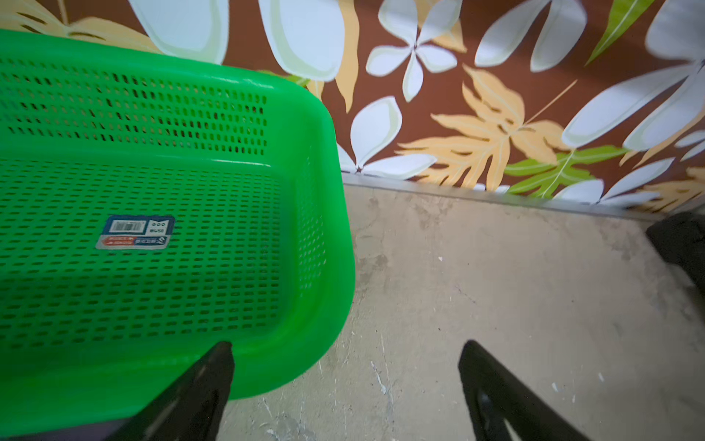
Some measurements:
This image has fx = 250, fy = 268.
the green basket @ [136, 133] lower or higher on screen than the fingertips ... Higher.
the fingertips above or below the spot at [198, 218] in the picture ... Below.
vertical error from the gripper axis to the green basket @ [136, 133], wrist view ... Up: 4.2cm.
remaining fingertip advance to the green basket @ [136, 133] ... 21.5cm.
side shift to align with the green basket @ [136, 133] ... Left: 23.2cm.
